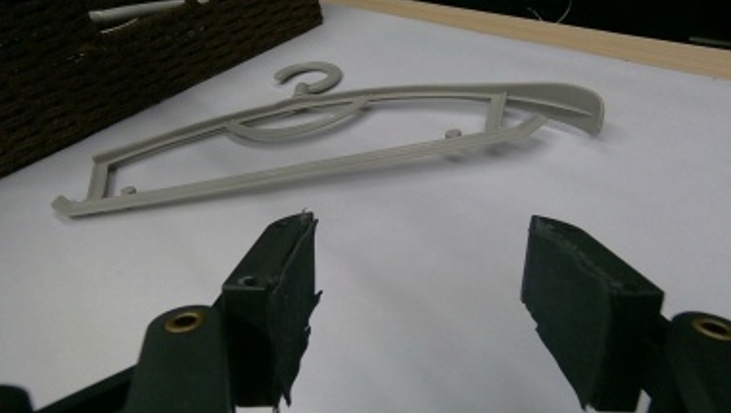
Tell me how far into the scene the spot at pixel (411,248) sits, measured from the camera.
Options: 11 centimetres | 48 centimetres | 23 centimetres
23 centimetres

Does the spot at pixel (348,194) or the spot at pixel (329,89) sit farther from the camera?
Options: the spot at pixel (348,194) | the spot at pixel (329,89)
the spot at pixel (329,89)

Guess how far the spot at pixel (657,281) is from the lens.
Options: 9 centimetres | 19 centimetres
19 centimetres

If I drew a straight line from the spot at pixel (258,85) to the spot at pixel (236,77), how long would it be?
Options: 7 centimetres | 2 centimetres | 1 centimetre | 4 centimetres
4 centimetres

